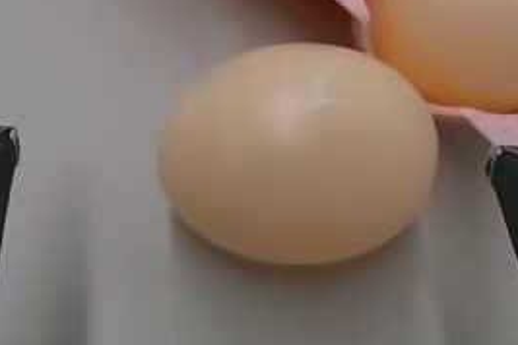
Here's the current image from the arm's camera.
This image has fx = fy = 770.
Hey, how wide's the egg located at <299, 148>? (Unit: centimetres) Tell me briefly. 4.5 cm wide.
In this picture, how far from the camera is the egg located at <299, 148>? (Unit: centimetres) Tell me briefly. Somewhere near 11.9 cm.
